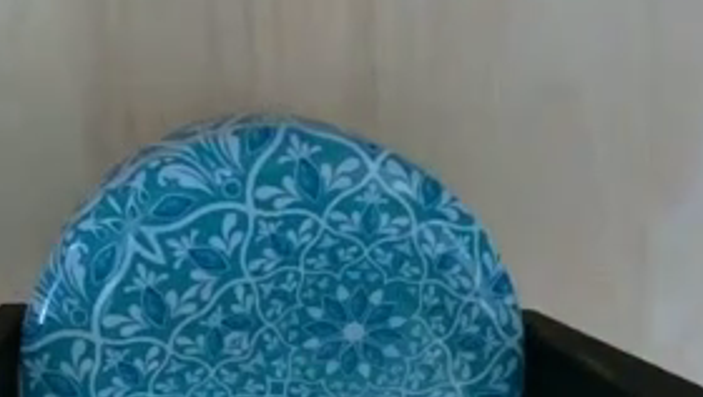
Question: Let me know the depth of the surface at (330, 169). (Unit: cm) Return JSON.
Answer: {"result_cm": 9}

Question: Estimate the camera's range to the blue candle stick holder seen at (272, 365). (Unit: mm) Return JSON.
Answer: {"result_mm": 94}

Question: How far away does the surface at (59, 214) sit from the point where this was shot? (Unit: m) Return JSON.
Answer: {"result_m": 0.12}

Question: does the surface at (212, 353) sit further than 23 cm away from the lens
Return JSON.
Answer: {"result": false}

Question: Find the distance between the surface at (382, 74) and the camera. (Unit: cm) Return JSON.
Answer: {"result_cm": 13}

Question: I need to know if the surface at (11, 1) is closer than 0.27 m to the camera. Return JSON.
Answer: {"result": true}

